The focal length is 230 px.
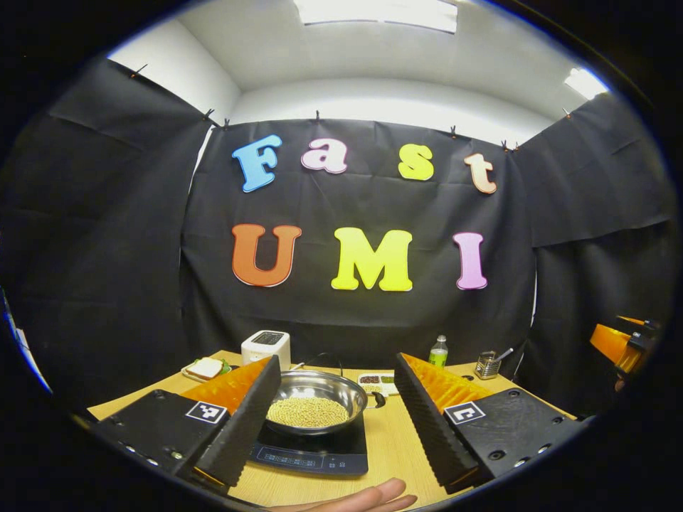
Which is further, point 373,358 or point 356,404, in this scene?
point 373,358

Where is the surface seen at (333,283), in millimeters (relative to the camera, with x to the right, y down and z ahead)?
(-33, 127, 921)

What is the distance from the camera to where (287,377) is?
1.596ft

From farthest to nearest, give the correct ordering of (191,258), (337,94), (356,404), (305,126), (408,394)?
(337,94) > (305,126) > (191,258) > (356,404) > (408,394)

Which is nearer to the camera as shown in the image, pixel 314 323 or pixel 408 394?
pixel 408 394

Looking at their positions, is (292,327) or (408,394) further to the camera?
(292,327)

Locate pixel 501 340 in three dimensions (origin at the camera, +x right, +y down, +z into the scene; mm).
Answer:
(715, 426, 760)

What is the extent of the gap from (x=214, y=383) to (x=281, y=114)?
63.17 inches

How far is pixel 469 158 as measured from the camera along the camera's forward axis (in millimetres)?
990

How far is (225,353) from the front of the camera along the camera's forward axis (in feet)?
2.60

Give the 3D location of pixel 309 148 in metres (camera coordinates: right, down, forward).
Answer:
(-0.156, -0.604, 1.001)

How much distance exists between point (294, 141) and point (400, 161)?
54.5cm

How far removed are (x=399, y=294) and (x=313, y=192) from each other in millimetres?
623

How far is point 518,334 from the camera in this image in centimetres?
74.2

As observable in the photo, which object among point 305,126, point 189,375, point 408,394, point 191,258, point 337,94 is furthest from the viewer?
point 337,94

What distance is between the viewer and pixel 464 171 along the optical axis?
3.223 ft

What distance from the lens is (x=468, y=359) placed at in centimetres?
78.4

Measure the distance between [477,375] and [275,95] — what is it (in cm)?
218.2

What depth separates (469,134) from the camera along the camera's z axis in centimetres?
105.4

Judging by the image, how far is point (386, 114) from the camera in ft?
3.76

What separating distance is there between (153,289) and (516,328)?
156.5cm

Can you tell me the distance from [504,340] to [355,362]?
0.68 metres

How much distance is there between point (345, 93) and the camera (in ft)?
4.00
